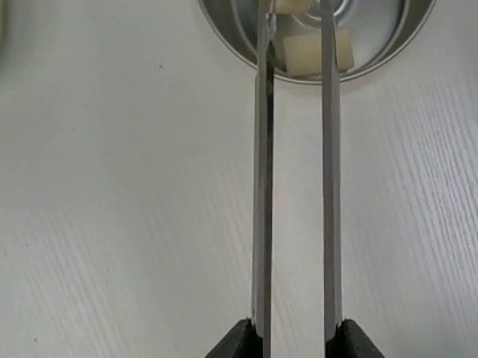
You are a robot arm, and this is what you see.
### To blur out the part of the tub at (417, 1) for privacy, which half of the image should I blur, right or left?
right

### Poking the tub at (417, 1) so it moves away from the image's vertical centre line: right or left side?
left

